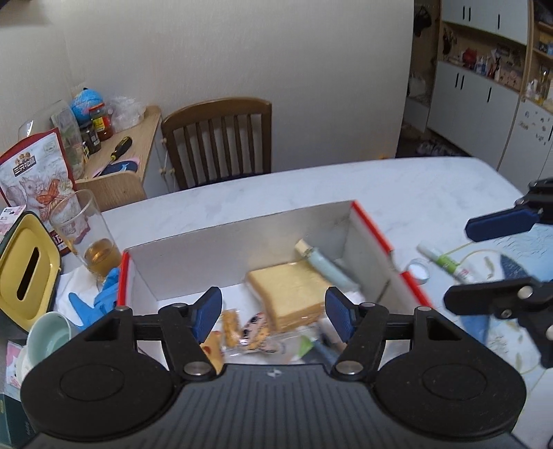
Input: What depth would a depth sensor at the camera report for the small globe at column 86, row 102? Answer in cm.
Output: 66.6 cm.
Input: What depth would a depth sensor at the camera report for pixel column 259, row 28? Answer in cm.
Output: 80.7 cm.
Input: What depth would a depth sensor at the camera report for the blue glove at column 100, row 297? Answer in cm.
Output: 27.9 cm.
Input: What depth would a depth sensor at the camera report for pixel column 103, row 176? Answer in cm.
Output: 45.3 cm.
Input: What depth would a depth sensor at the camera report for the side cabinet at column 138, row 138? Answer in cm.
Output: 70.9 cm.
